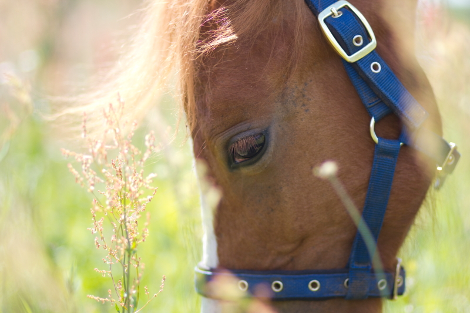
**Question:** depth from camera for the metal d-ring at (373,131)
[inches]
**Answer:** 25.2 inches

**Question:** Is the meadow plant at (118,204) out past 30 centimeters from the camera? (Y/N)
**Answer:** Y

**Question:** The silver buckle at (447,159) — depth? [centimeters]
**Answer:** 66.1 centimeters

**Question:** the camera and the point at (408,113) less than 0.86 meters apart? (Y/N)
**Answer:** Y

